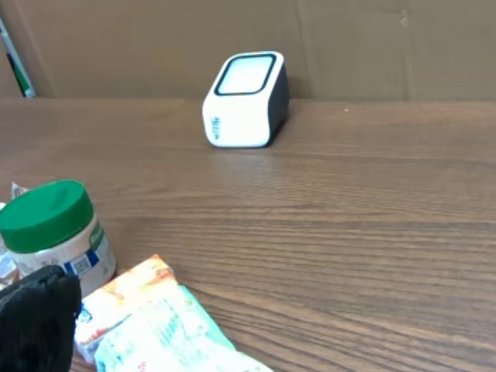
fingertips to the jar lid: 32.3cm
